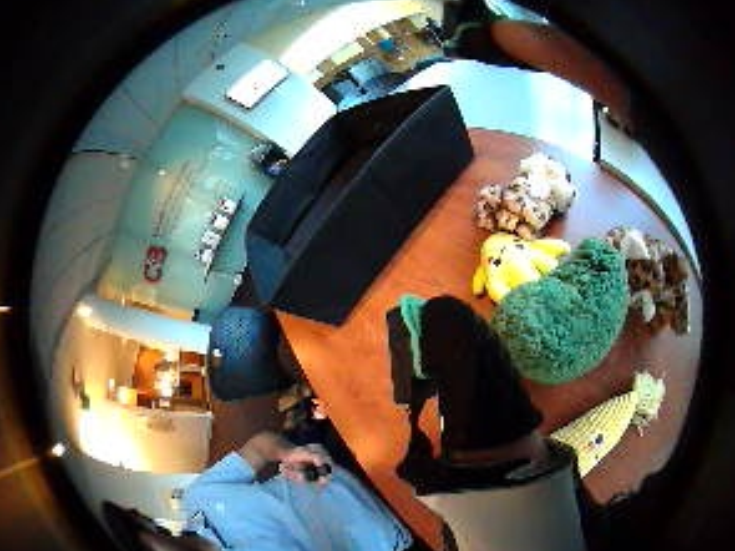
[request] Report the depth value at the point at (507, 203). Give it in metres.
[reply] 0.17
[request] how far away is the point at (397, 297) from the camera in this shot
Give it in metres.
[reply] 0.26
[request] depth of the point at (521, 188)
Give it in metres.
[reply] 0.16
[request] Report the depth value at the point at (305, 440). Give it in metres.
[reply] 0.39
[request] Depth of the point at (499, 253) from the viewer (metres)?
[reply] 0.17
